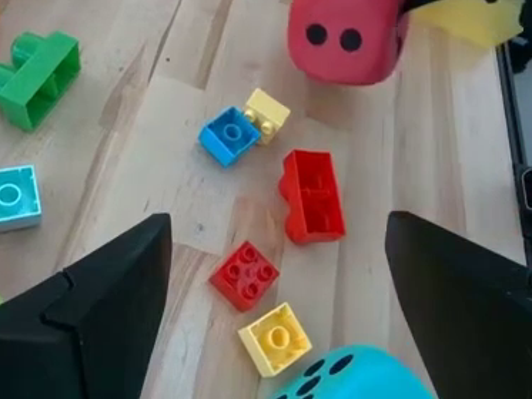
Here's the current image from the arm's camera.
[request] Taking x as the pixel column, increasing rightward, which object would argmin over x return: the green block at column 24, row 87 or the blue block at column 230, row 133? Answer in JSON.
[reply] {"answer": "the green block"}
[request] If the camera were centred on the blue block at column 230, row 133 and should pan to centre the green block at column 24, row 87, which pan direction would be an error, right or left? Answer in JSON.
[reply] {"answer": "right"}
